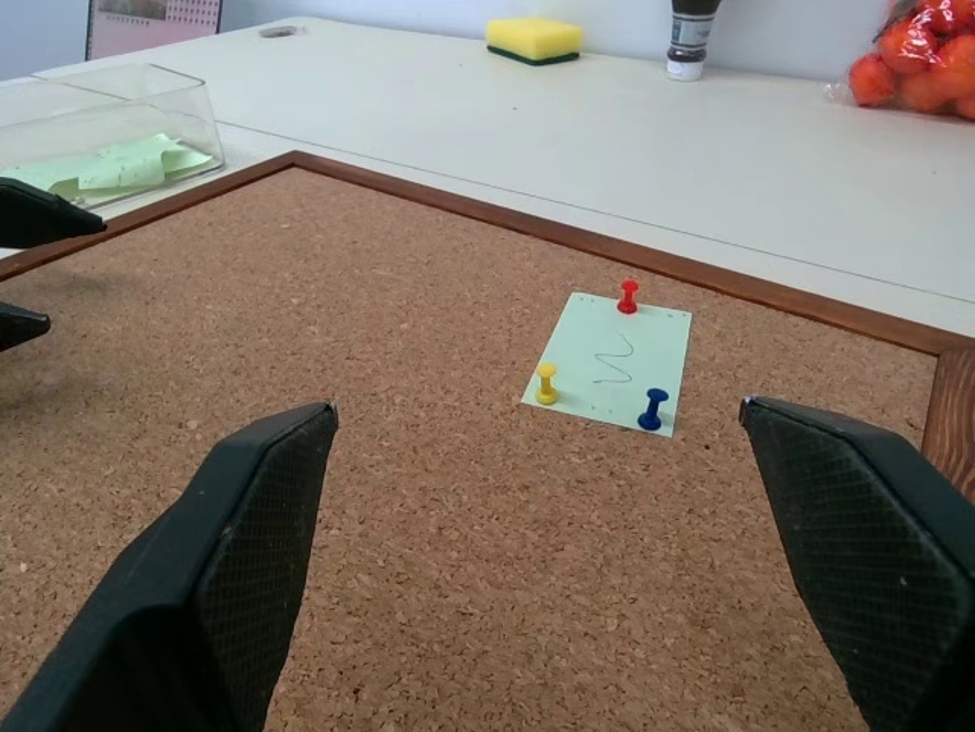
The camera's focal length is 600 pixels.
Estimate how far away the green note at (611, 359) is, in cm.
21.9
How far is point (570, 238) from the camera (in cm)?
29.4
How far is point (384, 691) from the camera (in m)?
0.129
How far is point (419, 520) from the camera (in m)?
0.165
